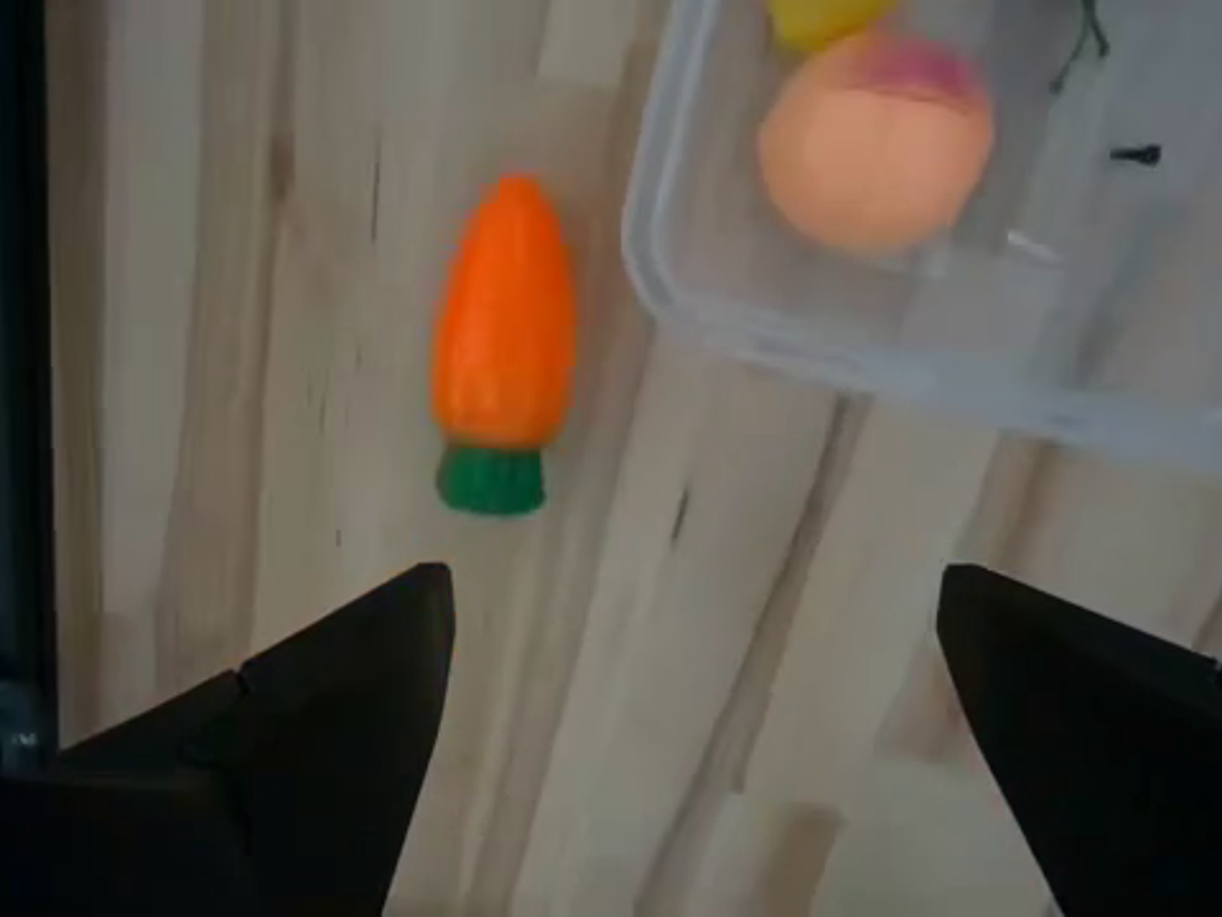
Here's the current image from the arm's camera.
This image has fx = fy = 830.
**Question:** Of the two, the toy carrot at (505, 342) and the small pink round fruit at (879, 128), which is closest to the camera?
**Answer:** the small pink round fruit

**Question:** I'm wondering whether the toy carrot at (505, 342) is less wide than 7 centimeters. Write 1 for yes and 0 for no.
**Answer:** 1

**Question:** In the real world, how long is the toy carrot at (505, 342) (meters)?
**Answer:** 0.091 meters

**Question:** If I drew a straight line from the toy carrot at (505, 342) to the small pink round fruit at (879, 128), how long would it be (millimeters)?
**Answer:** 103 millimeters

